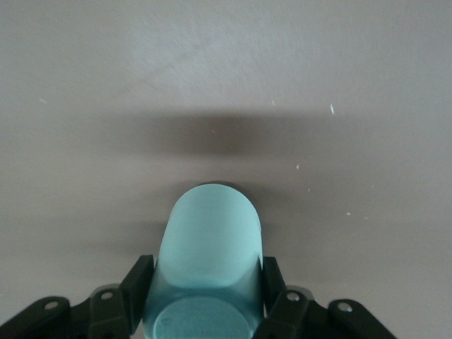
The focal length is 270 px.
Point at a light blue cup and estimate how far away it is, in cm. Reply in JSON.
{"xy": [205, 294], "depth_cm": 11.5}
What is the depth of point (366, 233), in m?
0.213
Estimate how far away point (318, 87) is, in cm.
18.2
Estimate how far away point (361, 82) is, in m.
0.181
